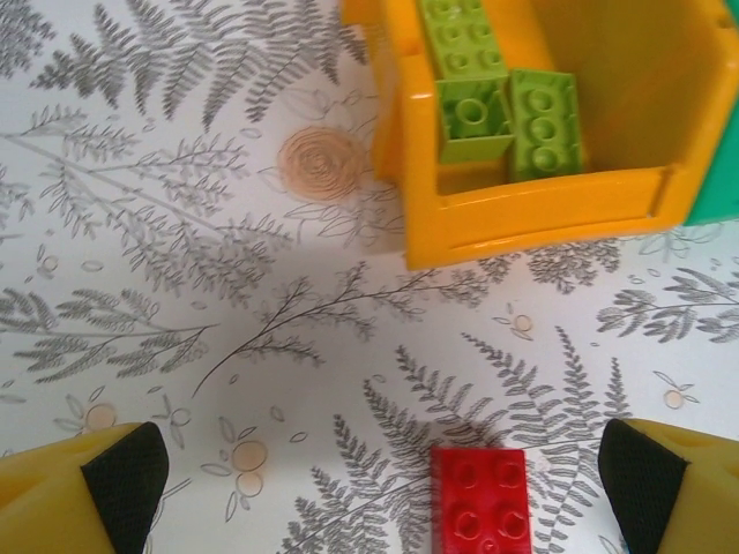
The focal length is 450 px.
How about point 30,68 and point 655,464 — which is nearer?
point 655,464

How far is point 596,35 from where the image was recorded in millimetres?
206

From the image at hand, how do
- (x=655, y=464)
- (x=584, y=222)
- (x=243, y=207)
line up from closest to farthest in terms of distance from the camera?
(x=655, y=464) < (x=584, y=222) < (x=243, y=207)

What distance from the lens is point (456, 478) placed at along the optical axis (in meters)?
0.16

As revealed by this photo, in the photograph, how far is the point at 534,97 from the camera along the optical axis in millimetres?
219

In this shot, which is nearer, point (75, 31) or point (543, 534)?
point (543, 534)

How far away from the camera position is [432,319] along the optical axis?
194 mm

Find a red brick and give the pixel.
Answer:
[478,508]

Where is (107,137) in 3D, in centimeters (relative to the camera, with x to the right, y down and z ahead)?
(-12.1, -6.3, 20.2)

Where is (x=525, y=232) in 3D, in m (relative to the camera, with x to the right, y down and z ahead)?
(0.060, -0.018, 0.176)

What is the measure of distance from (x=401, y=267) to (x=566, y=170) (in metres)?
0.09

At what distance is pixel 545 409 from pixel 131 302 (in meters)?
0.18

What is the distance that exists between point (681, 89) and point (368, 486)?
0.19 meters

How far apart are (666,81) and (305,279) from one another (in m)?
0.16

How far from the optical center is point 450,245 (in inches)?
6.64

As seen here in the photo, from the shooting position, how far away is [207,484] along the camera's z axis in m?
0.17

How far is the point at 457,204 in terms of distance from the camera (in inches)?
6.33

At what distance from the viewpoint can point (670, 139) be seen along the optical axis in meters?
0.17
